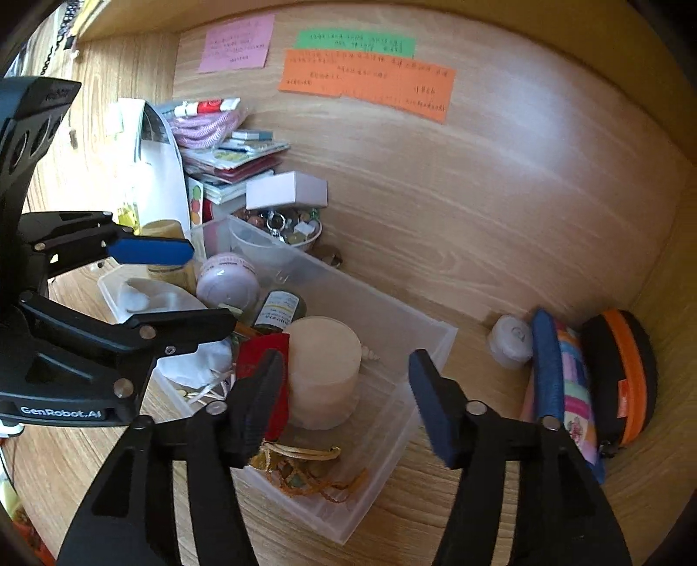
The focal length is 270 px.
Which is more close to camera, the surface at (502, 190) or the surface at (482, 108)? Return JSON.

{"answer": "surface at (482, 108)"}

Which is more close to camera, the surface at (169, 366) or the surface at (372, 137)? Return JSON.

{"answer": "surface at (169, 366)"}

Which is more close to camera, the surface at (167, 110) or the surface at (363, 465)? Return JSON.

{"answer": "surface at (363, 465)"}

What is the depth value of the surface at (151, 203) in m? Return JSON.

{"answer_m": 0.278}

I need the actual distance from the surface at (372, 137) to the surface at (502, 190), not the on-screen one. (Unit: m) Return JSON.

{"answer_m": 0.145}

